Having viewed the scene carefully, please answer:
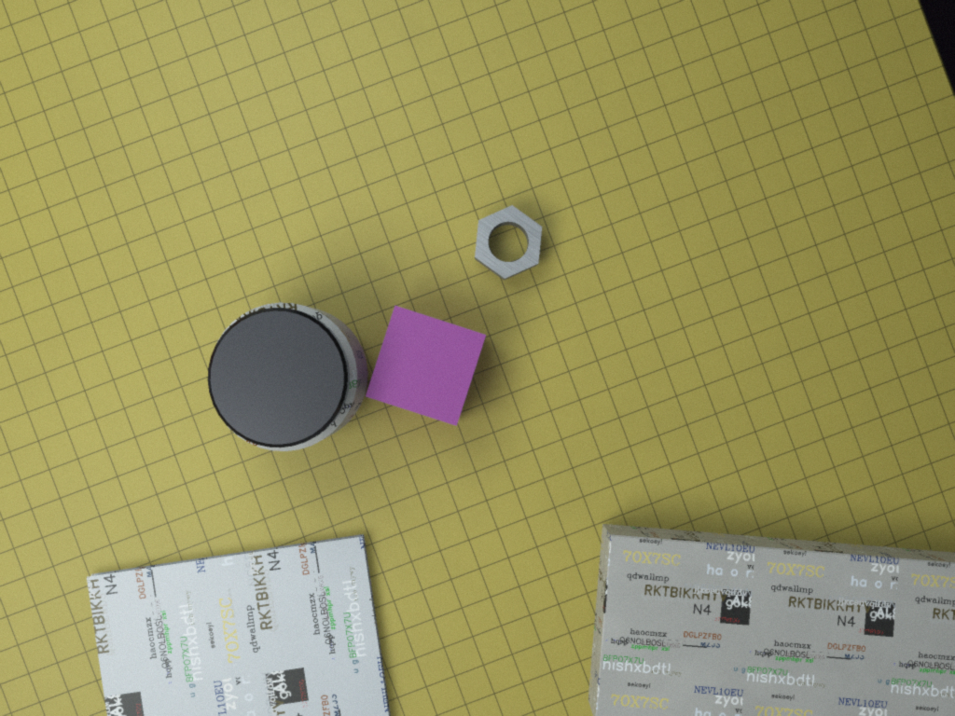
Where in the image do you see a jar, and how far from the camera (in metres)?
(286, 376), 0.688 metres

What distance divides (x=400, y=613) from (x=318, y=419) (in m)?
0.162

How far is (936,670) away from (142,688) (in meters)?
0.474

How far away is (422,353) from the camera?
0.728 meters

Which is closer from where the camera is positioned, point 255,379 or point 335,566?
point 255,379

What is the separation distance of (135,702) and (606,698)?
28.7 cm

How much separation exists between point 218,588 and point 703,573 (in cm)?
29.2

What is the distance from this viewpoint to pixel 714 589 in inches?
28.97

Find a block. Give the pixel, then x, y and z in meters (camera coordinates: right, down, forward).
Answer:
(425, 365), at (-0.030, 0.005, 0.728)

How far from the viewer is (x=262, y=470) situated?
78.3cm

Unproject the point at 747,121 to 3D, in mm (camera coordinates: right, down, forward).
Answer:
(167, -146, 782)

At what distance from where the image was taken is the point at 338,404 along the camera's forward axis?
2.258 feet

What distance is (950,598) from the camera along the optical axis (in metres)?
0.736

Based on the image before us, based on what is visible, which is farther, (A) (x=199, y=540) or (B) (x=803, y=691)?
(A) (x=199, y=540)

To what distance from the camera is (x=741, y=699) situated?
0.736m

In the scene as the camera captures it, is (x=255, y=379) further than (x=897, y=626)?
No

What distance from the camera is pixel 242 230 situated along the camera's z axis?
782 millimetres

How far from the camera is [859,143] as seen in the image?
0.782 m

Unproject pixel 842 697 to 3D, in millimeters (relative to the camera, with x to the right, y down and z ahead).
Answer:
(212, 198, 736)
